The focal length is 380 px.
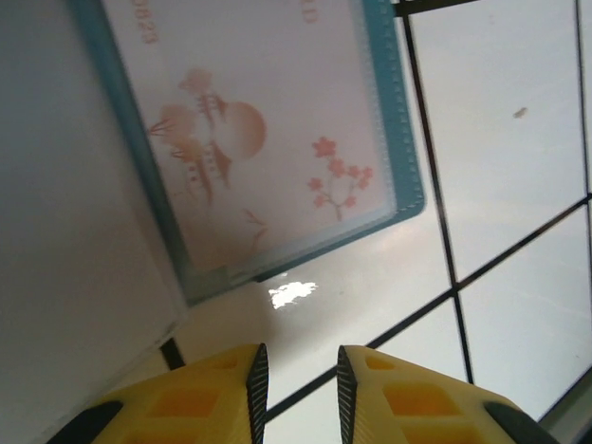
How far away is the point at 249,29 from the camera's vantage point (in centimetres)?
9.2

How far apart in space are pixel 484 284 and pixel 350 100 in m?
0.10

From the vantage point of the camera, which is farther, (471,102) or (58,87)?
(471,102)

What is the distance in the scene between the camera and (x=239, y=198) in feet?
0.32

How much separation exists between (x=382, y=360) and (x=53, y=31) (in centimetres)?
9.5

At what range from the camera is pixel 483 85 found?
5.37 inches

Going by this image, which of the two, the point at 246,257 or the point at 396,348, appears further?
the point at 396,348

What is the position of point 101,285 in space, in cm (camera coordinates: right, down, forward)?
(-4.4, 1.4, 8.4)

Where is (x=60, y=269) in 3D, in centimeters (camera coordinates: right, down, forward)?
(-5.1, 1.0, 8.0)

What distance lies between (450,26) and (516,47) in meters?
0.04

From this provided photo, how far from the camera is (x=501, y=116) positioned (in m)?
0.14

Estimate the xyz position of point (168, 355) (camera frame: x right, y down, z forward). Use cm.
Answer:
(-3.2, 3.3, 9.3)

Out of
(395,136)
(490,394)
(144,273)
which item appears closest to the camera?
(490,394)

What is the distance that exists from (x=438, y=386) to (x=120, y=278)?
0.233ft

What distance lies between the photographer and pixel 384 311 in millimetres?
127

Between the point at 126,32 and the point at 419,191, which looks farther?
the point at 419,191

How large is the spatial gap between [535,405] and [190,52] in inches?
8.59

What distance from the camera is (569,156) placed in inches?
6.73

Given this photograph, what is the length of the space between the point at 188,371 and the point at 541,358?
183mm

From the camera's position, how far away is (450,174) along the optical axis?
0.13 metres

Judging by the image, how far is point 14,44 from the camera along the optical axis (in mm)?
72

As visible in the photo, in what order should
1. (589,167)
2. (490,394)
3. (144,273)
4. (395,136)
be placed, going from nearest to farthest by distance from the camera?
1. (490,394)
2. (144,273)
3. (395,136)
4. (589,167)

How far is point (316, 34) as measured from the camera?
4.00 inches
